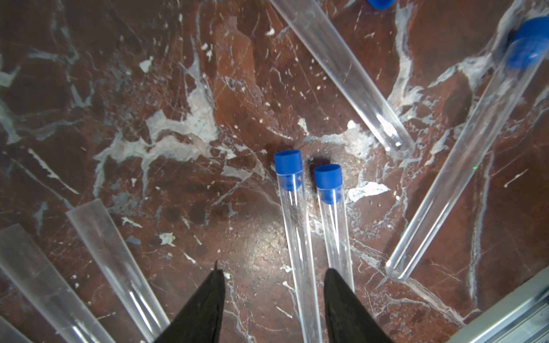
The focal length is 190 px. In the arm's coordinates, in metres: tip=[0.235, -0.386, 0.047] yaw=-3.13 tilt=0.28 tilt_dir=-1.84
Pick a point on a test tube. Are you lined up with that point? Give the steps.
Test tube: pixel (288, 165)
Where the gripper would land: (269, 240)
Error right in the picture ~ 0.010 m
Error up in the picture ~ 0.051 m
Picture right, in the arm's axes = (cos(yaw), sin(yaw)) = (cos(-3.13), sin(-3.13)) = (-1.000, -0.012)
Picture up, in the arm's axes = (-sin(yaw), cos(yaw)) = (0.012, -1.000)
Move = error right * picture right + error up * picture up = 0.010 * (-1.000, -0.012) + 0.051 * (0.012, -1.000) = (-0.009, -0.051) m
Goal = tip + move = (0.235, -0.386) + (-0.009, -0.051) = (0.226, -0.437) m
Length of the move = sqrt((-0.009)**2 + (-0.051)**2) = 0.052 m
Lined up (within 0.02 m)? 0.052 >= 0.02, so no
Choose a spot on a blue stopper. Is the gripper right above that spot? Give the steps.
Blue stopper: pixel (328, 177)
Where the gripper would land: (269, 240)
Error right in the picture ~ 0.032 m
Error up in the picture ~ 0.044 m
Picture right, in the arm's axes = (cos(yaw), sin(yaw)) = (cos(-3.13), sin(-3.13)) = (-1.000, -0.012)
Picture up, in the arm's axes = (-sin(yaw), cos(yaw)) = (0.012, -1.000)
Move = error right * picture right + error up * picture up = 0.032 * (-1.000, -0.012) + 0.044 * (0.012, -1.000) = (-0.031, -0.044) m
Goal = tip + move = (0.235, -0.386) + (-0.031, -0.044) = (0.204, -0.430) m
Length of the move = sqrt((-0.031)**2 + (-0.044)**2) = 0.054 m
Lined up (within 0.02 m)? 0.054 >= 0.02, so no
